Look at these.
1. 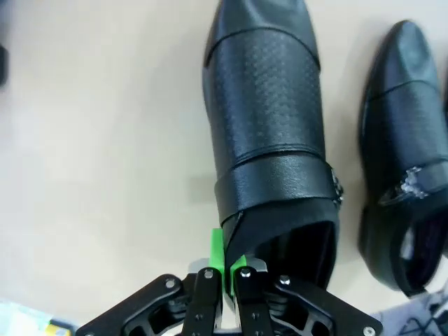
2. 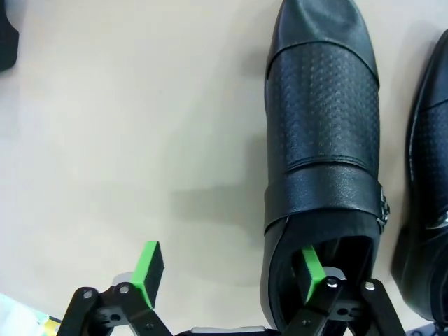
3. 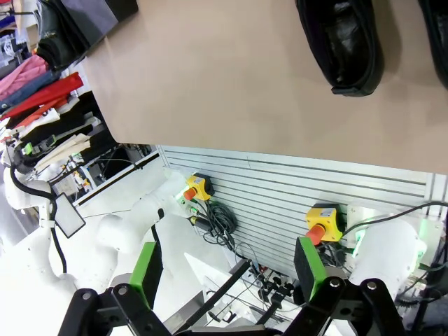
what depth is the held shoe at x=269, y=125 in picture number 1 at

Roughly 12.0 cm.

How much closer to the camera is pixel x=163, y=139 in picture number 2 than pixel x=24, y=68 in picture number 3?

114.8 cm.

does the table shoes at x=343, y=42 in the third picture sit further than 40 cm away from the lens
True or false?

False.

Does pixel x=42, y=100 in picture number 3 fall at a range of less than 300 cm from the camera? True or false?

True.

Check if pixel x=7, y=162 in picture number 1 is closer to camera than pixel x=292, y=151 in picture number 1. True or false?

False.

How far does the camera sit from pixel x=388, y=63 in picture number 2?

Roughly 16.8 cm.

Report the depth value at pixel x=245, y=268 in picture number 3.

Roughly 78.5 cm.

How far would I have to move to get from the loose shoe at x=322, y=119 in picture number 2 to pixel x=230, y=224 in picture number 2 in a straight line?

Roughly 12.6 cm.

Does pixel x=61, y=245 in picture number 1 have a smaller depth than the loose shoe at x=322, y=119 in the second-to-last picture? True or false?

False.

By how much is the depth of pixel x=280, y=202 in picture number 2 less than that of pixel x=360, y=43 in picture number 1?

7.6 cm.

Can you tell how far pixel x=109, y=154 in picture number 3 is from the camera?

Roughly 357.6 cm.

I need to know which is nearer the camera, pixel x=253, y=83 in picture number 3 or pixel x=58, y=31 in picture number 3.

Pixel x=253, y=83 in picture number 3.

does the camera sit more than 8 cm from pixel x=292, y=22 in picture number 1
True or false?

True.

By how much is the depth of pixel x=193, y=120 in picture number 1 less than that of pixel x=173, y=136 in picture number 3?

43.7 cm.

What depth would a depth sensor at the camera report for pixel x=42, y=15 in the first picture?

Roughly 18.2 cm.

